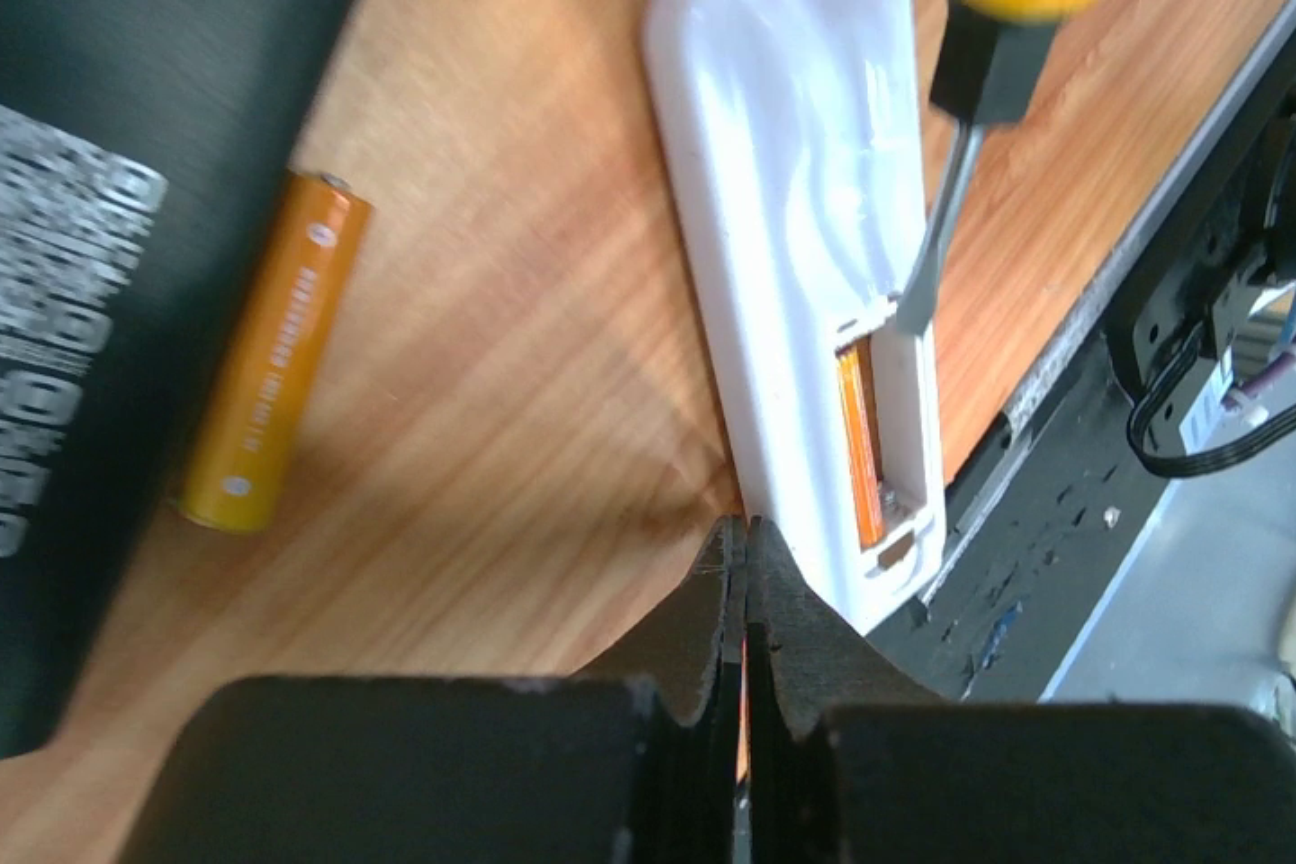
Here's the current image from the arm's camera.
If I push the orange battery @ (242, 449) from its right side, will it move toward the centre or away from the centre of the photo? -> Away from the centre.
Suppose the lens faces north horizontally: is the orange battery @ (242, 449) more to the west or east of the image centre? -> West.
